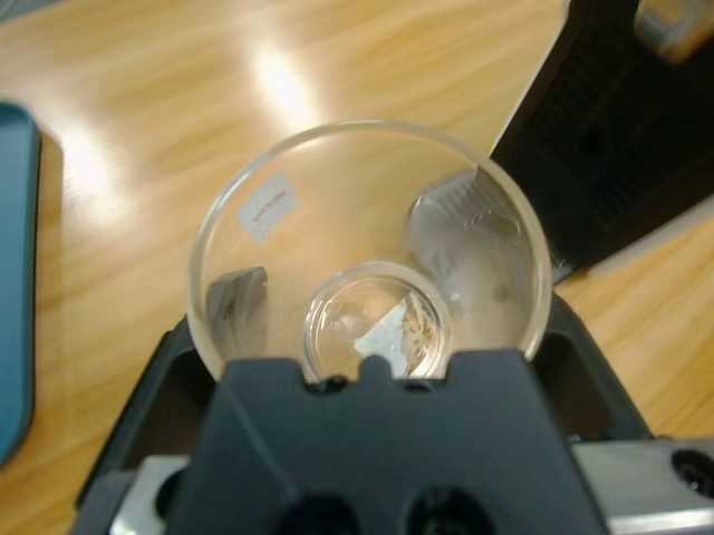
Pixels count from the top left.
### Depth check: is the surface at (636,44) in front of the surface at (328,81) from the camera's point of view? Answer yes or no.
yes

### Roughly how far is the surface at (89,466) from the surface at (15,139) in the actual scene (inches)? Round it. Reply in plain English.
The 3D distance between the surface at (89,466) and the surface at (15,139) comes to 9 in.

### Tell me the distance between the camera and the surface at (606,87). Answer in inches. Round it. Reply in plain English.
The surface at (606,87) lies at roughly 5 in from the camera.

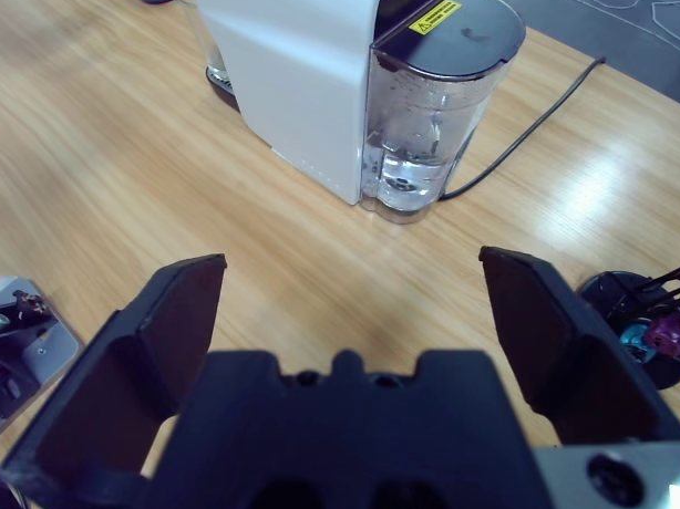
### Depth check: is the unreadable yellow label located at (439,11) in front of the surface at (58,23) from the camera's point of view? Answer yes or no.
yes

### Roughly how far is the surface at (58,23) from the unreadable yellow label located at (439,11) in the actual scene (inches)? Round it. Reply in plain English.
The 3D distance between the surface at (58,23) and the unreadable yellow label located at (439,11) comes to 24 in.

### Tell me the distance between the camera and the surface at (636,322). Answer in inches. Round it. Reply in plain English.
The surface at (636,322) lies at roughly 10 in from the camera.

